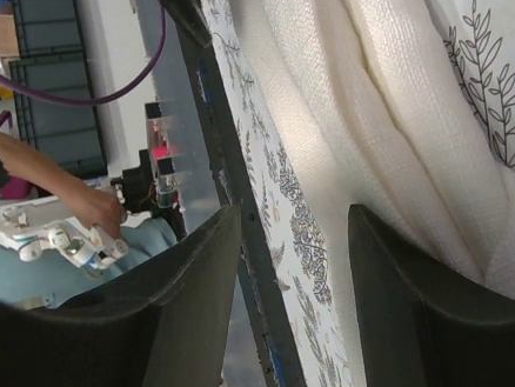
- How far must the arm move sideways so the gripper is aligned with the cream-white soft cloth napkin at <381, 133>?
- Right: 22 millimeters.
